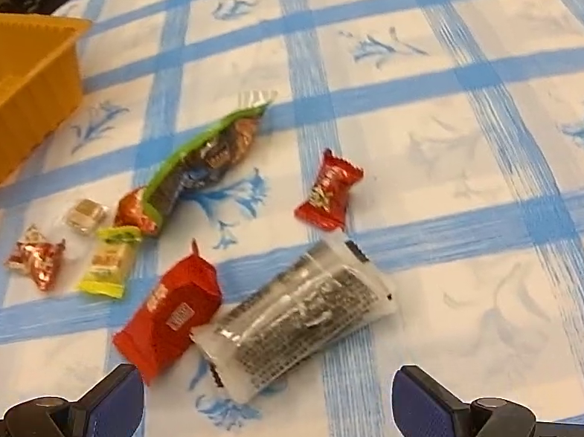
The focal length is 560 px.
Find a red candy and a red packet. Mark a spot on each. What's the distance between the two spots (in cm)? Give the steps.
Red candy: at (325, 209), depth ≈ 28.9 cm
Red packet: at (184, 299), depth ≈ 25.8 cm
Gap across the image ≈ 8.2 cm
Depth gap = 28.9 - 25.8 = 3.1 cm
Distance = √(gap across the image² + depth gap²) = √(8.2² + 3.1²) = 8.8 cm
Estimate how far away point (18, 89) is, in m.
0.369
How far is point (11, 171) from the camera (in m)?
0.416
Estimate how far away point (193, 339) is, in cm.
25.6
